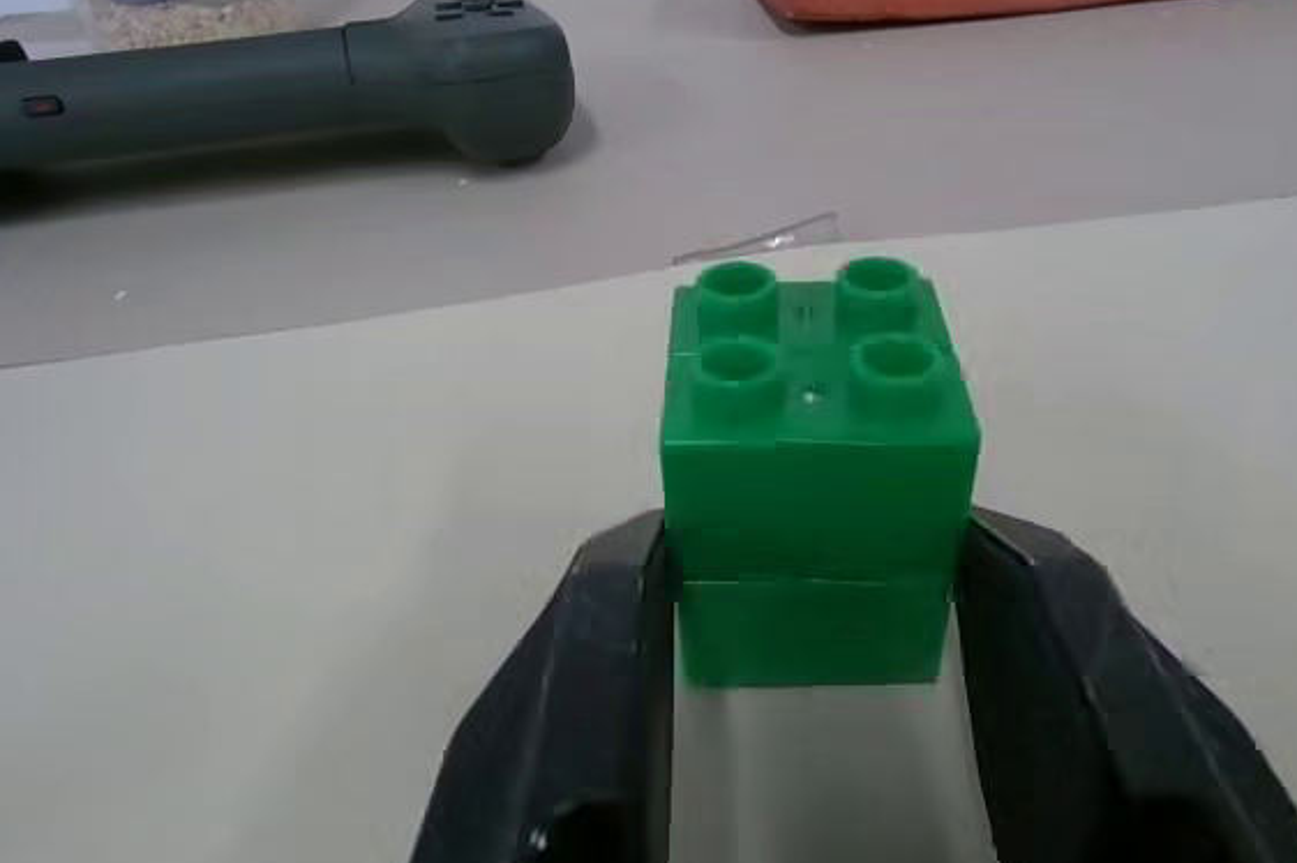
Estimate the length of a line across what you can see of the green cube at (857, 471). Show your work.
Physical size: about 3.1 cm
Opposite edges: (663, 471), (975, 471)
Size in pixels = 975 - 663 = 312 px
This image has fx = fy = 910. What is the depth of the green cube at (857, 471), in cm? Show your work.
Depth = focal length * physical size / size in pixels = 910 * 3.1 / 312 = 9.0 cm
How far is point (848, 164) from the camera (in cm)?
25.4
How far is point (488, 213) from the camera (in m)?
0.253
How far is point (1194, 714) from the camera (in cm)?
7.0
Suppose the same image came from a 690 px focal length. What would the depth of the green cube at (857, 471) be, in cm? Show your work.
Depth = focal length * physical size / size in pixels = 690 * 3.1 / 312 = 6.9 cm
